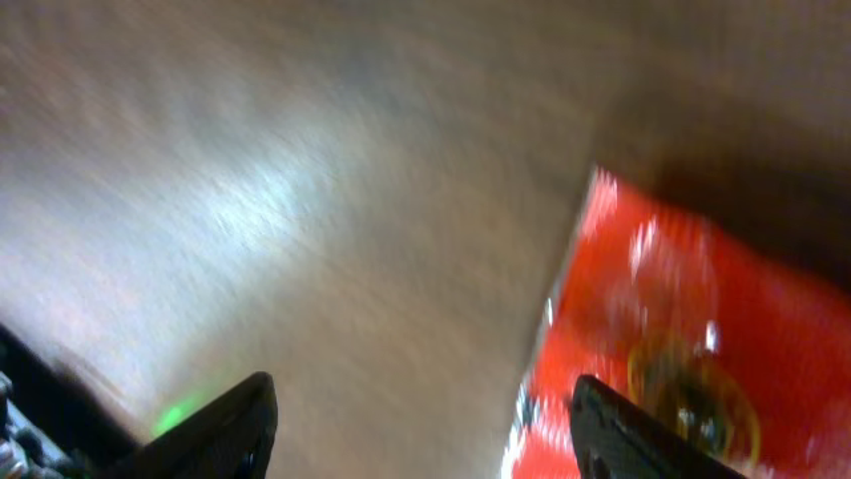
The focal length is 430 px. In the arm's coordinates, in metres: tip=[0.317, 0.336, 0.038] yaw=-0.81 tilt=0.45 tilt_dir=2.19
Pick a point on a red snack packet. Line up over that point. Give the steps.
Red snack packet: at (708, 330)
Spot straight below the gripper: (485, 305)
Offset right in the image ≈ 0.054 m
Offset up in the image ≈ 0.015 m (measured in the arm's xy plane; from this camera angle, the point appears below the landing spot)
Image right, in the arm's axes = (cos(yaw), sin(yaw)) = (cos(-0.81), sin(-0.81)) = (0.689, -0.724)
Image up, in the arm's axes = (-sin(yaw), cos(yaw)) = (0.724, 0.689)
Move = offset right × image right + offset up × image up = 0.054 × (0.689, -0.724) + 0.015 × (0.724, 0.689) = (0.048, -0.029) m
Goal = tip + move = (0.317, 0.336) + (0.048, -0.029) = (0.365, 0.307) m
Length of the move = √(0.048² + (-0.029)²) = 0.056 m
Lined up before the move (within 0.02 m)? 0.056 ≥ 0.02, so no
